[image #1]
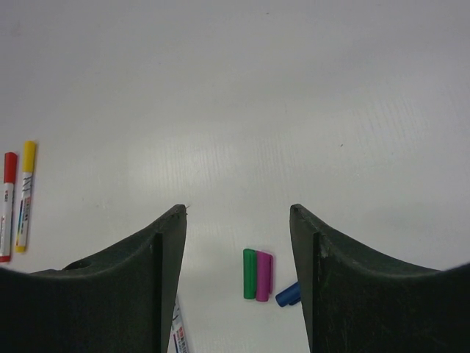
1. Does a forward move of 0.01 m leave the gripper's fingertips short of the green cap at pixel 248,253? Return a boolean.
true
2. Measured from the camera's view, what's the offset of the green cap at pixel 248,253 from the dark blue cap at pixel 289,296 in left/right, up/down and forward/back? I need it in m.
left 0.033 m / up 0.031 m / forward 0.016 m
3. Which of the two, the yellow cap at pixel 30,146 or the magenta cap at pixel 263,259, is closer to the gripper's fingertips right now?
the magenta cap
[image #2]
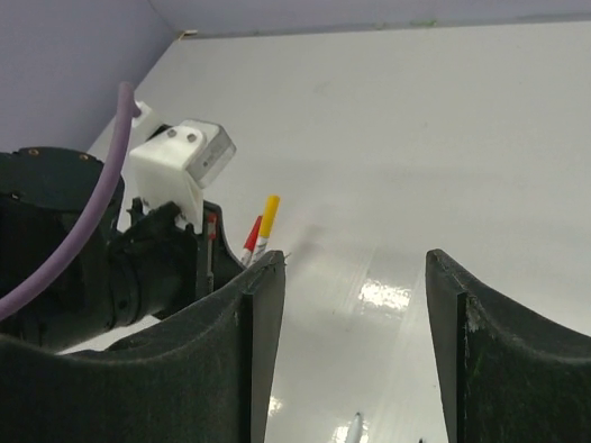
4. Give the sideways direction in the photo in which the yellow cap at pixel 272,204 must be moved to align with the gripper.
right
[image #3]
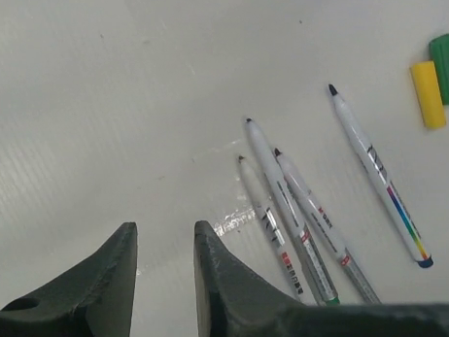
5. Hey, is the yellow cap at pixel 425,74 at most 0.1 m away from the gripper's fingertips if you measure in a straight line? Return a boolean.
false
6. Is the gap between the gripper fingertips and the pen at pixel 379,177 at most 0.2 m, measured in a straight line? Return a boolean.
true
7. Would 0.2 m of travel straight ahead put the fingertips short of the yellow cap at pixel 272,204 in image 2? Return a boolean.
true
